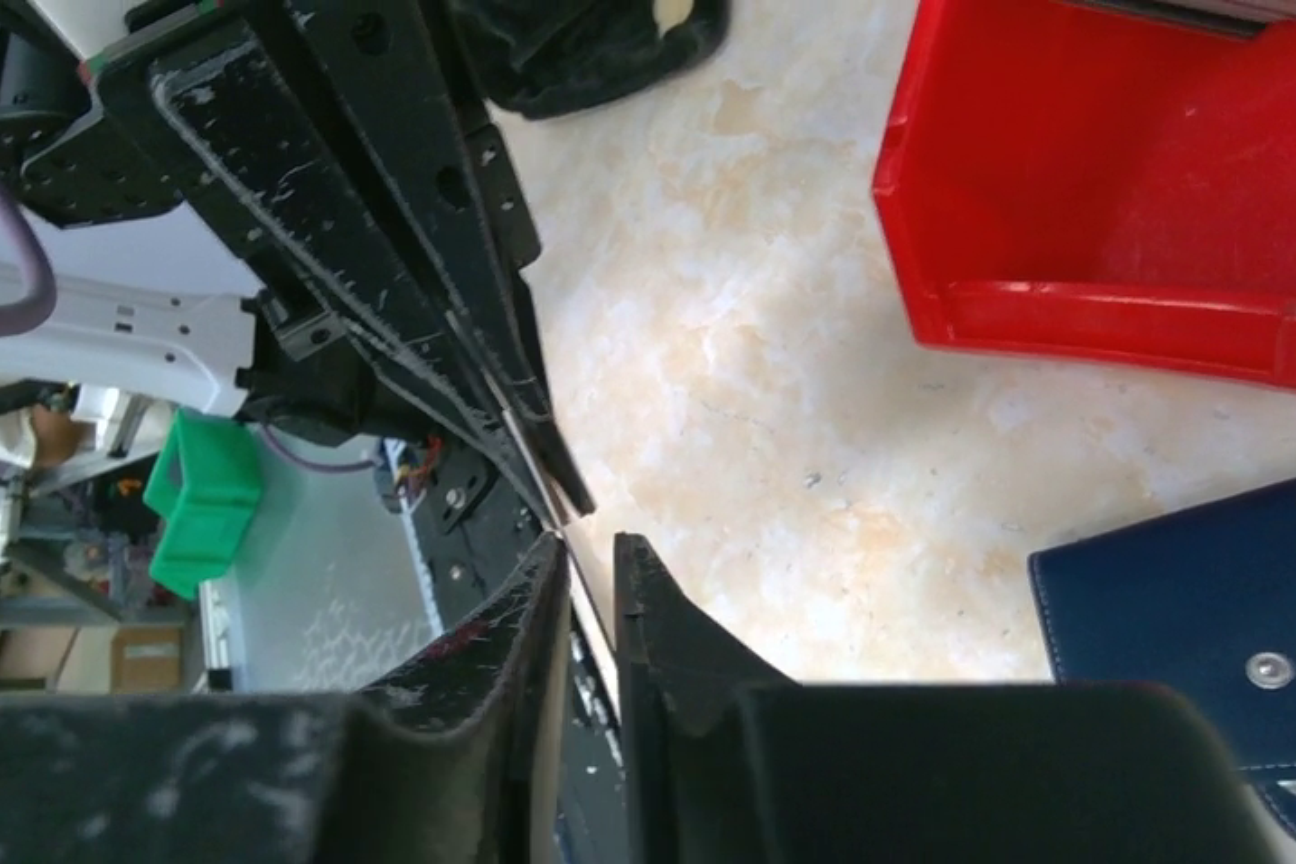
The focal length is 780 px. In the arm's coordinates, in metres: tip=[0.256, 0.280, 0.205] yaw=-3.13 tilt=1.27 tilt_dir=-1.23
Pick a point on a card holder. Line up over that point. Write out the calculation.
Card holder: pixel (1213, 604)
Spot straight below the gripper: (994, 591)
Error right in the image ≈ 0.067 m
Error up in the image ≈ -0.008 m
Image right, in the arm's axes = (cos(yaw), sin(yaw)) = (cos(-3.13), sin(-3.13)) = (-1.000, -0.012)
Image up, in the arm's axes = (-sin(yaw), cos(yaw)) = (0.012, -1.000)
Move = error right · image right + error up · image up = 0.067 · (-1.000, -0.012) + (-0.008) · (0.012, -1.000) = (-0.067, 0.007) m
Target = tip + move = (0.256, 0.280) + (-0.067, 0.007) = (0.189, 0.287) m
Length of the move = √((-0.067)² + 0.007²) = 0.067 m
Lined up before the move (within 0.02 m)? 0.067 ≥ 0.02, so no
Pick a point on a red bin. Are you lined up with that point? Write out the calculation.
Red bin: pixel (1128, 197)
Spot straight below the gripper: (994, 591)
Error right in the image ≈ 0.062 m
Error up in the image ≈ 0.127 m
Image right, in the arm's axes = (cos(yaw), sin(yaw)) = (cos(-3.13), sin(-3.13)) = (-1.000, -0.012)
Image up, in the arm's axes = (-sin(yaw), cos(yaw)) = (0.012, -1.000)
Move = error right · image right + error up · image up = 0.062 · (-1.000, -0.012) + 0.127 · (0.012, -1.000) = (-0.060, -0.128) m
Target = tip + move = (0.256, 0.280) + (-0.060, -0.128) = (0.196, 0.152) m
Length of the move = √((-0.060)² + (-0.128)²) = 0.141 m
Lined up (within 0.02 m)? 0.141 ≥ 0.02, so no
